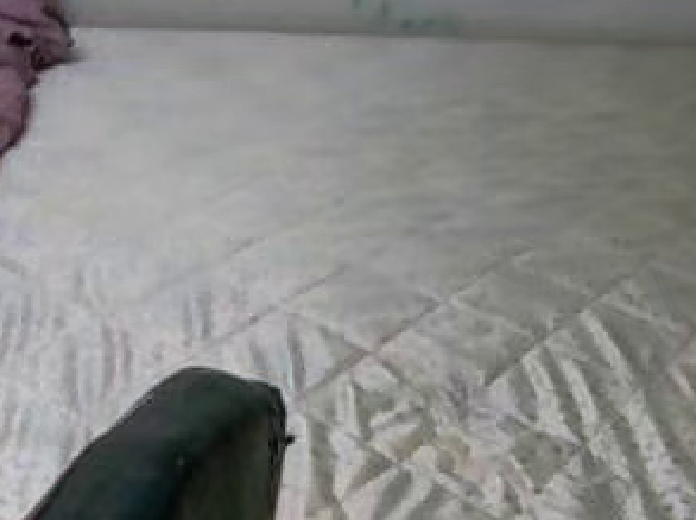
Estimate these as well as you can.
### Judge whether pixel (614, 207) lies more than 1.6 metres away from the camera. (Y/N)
N

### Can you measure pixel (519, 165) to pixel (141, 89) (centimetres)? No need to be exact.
Estimated: 47 centimetres.

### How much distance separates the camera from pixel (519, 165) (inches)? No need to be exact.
Approximately 42 inches.

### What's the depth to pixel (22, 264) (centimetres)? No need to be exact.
The camera is 88 centimetres from pixel (22, 264).

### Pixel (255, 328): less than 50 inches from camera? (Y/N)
Y

